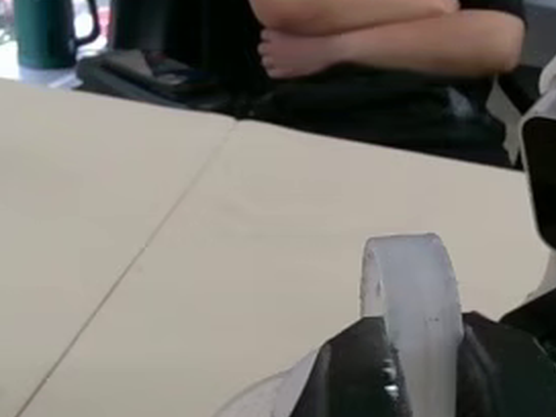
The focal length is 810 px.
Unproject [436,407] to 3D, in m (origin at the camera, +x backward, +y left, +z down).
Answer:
(-0.091, -0.019, 0.023)

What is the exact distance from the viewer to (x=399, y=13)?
1.038 metres

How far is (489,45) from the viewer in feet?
3.475

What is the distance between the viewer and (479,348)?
8.4cm

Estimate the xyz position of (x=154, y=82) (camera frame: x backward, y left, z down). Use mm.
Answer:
(-986, 144, -147)

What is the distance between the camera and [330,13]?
1021mm

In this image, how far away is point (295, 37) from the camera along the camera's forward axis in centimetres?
104.0

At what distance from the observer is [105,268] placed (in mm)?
460

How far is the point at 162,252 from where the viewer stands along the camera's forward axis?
0.480 m

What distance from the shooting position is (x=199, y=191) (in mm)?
555

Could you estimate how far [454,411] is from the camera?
3.38 inches
